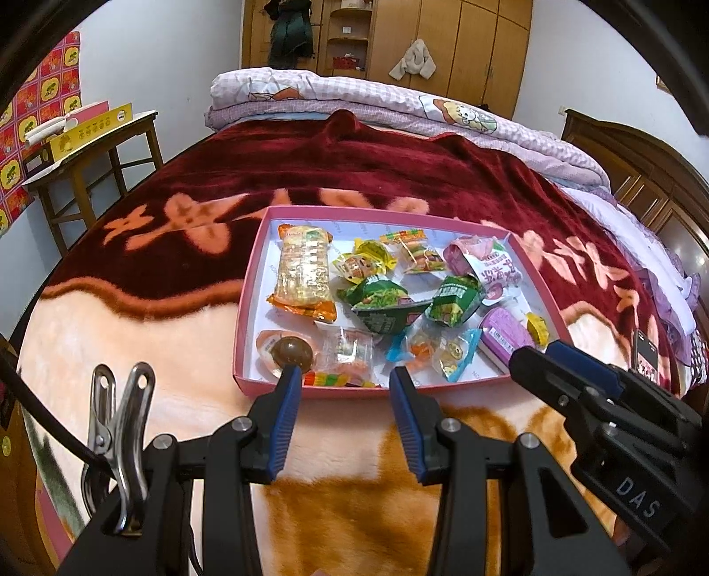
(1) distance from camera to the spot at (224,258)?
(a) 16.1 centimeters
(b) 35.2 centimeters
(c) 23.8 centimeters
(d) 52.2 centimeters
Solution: (c)
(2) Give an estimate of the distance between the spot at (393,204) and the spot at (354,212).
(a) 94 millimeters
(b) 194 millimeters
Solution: (a)
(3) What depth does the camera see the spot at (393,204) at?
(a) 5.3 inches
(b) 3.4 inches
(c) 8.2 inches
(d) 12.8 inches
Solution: (d)
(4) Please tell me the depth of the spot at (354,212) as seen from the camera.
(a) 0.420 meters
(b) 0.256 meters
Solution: (b)
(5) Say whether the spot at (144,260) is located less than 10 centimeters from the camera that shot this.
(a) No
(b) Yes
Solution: (a)
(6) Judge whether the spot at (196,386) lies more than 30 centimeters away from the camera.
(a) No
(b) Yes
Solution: (a)
